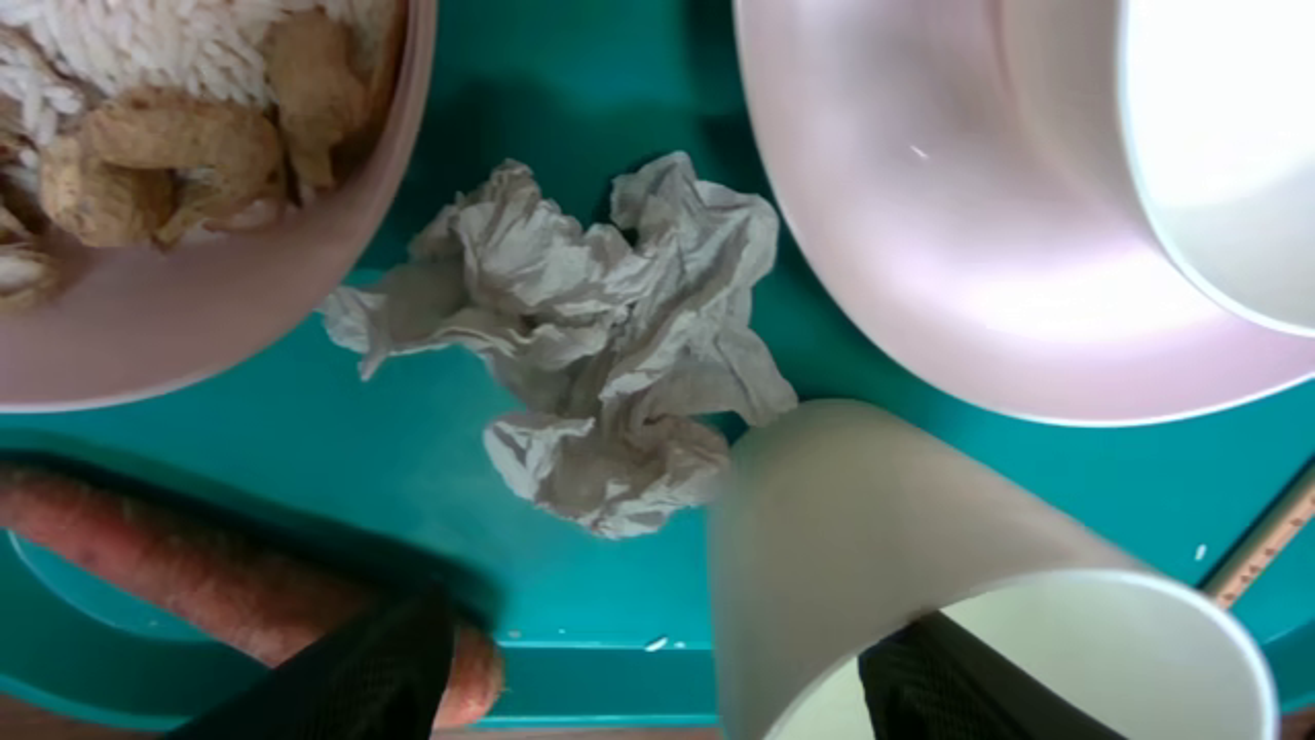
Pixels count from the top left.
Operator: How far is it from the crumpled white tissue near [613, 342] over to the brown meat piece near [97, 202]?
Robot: Roughly 3.2 inches.
